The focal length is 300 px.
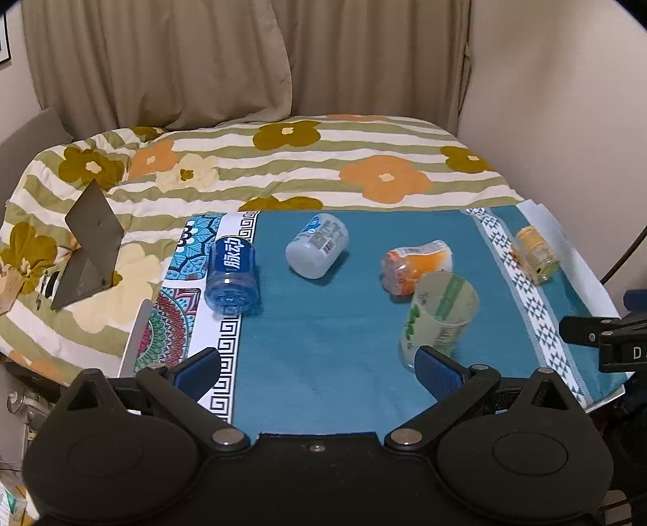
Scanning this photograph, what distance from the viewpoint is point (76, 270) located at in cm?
66.0

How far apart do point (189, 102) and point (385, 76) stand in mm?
972

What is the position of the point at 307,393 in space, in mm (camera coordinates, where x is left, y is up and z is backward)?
(12, -120, -309)

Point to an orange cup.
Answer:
(417, 263)

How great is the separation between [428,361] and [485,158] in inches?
54.77

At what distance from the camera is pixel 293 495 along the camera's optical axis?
0.045 meters

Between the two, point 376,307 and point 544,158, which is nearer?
point 376,307

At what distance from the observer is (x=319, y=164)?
3.115 ft

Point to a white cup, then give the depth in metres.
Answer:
(318, 251), 0.375 metres

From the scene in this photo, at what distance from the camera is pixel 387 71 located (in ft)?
3.873

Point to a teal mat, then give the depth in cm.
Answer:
[324,344], 34.8 cm

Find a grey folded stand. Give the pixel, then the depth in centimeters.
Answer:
(87, 251), 56.1 centimeters

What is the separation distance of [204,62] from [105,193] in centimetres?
72.6

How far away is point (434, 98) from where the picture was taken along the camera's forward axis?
1.279m

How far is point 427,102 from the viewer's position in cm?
130.5

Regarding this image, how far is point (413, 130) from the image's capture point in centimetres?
114.9

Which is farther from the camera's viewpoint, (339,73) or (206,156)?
(339,73)

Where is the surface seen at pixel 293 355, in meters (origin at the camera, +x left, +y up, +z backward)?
(0.028, -0.085, -0.339)

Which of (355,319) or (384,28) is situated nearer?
(355,319)

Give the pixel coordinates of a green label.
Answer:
(440,316)

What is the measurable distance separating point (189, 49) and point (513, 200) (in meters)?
1.428

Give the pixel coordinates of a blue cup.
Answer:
[233,275]

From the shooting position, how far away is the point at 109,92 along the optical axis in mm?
1035
